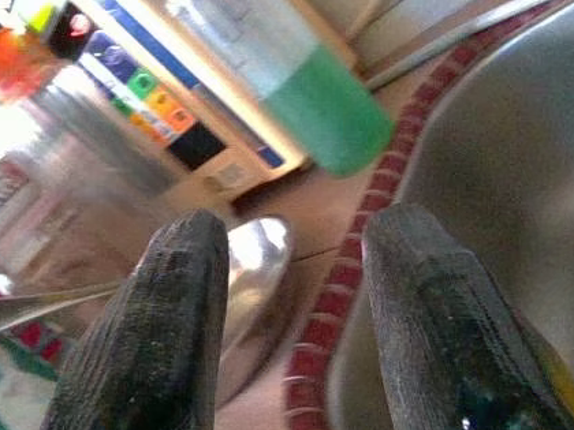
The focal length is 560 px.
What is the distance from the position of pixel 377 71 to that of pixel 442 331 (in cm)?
43.6

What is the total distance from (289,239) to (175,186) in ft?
0.527

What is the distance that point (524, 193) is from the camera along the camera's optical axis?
0.411 metres

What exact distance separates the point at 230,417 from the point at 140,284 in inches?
9.17

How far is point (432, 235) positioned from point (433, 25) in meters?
0.449

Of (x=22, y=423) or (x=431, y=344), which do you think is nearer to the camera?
(x=431, y=344)

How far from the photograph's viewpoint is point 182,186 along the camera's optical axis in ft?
1.552

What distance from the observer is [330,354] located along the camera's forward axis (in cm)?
28.0

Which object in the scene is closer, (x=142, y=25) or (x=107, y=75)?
(x=142, y=25)

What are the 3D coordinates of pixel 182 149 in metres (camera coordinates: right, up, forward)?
(-0.090, 0.057, 0.467)

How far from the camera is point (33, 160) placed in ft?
1.502

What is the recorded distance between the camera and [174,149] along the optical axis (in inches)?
18.56

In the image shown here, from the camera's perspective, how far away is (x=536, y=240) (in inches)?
15.92

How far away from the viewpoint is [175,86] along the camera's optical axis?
1.359 feet

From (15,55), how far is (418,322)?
0.433 metres

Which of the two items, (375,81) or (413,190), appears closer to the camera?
(413,190)

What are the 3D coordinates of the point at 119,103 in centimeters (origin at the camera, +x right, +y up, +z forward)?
(-14.2, 9.5, 45.4)

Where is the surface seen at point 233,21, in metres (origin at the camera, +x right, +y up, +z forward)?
(-0.034, 0.124, 0.344)

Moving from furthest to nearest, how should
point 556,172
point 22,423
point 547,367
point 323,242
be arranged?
point 22,423 → point 556,172 → point 323,242 → point 547,367

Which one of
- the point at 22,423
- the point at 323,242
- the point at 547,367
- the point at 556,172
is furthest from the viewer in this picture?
the point at 22,423

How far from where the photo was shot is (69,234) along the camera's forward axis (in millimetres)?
468

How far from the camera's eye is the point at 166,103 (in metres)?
0.432

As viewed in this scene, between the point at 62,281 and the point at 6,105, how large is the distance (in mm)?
153
